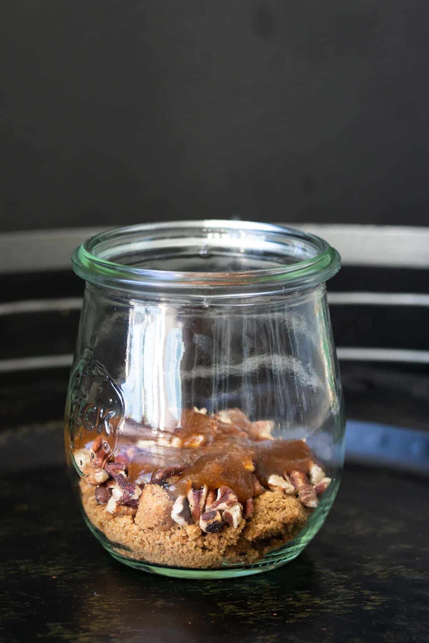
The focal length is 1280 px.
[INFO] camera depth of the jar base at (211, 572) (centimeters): 31.2
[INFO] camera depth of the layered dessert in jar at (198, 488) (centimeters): 30.3
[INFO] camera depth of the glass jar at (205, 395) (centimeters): 30.8
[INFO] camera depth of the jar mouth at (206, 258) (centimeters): 36.5
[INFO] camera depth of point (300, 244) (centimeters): 34.6
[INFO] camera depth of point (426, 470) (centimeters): 38.6
